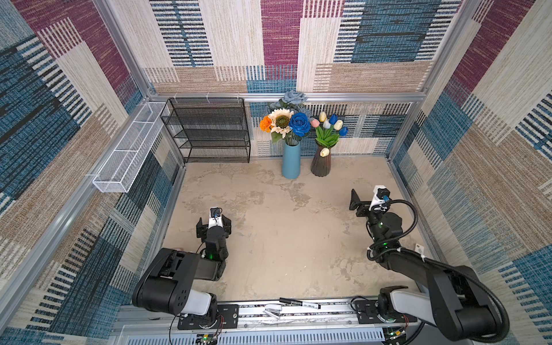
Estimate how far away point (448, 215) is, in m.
0.868
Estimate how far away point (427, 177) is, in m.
0.990
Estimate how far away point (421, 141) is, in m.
1.023
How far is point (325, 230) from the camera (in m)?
0.954
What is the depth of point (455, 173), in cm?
82.5
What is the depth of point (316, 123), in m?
0.969
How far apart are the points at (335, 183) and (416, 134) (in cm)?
45.1
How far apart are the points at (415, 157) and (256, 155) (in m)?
0.827
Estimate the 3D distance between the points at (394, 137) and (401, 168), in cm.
17.4
